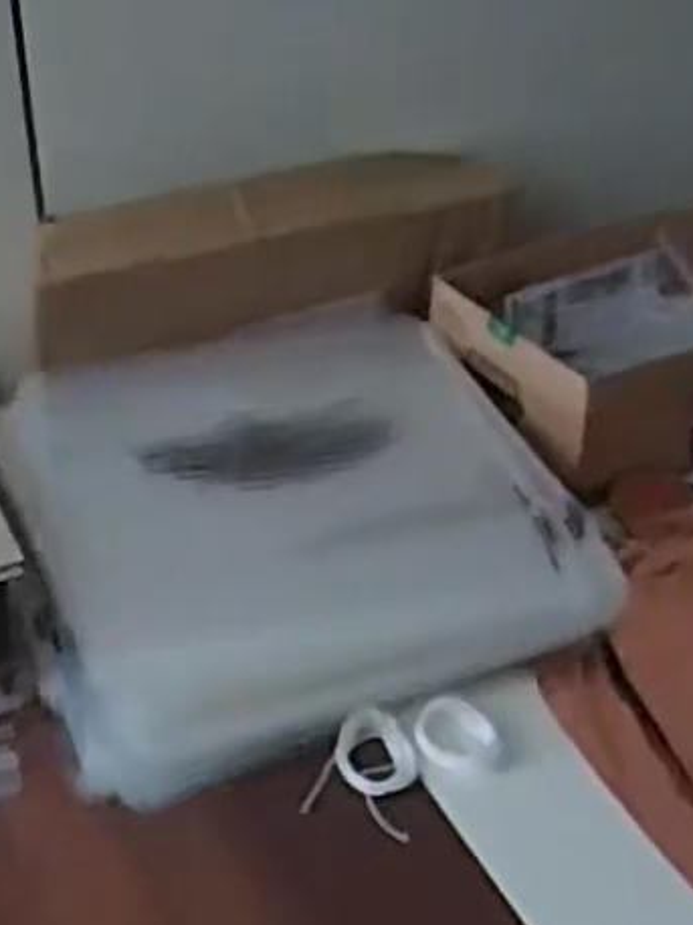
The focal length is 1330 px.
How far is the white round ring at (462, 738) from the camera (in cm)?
50.7
